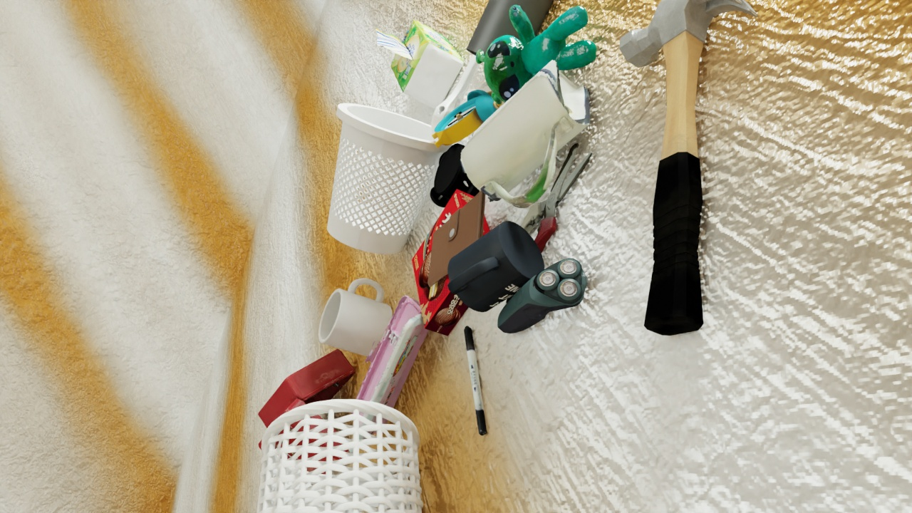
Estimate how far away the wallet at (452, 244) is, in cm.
83.3
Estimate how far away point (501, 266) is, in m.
0.652
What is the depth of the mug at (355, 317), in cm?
106.4
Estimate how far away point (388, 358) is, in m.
0.878
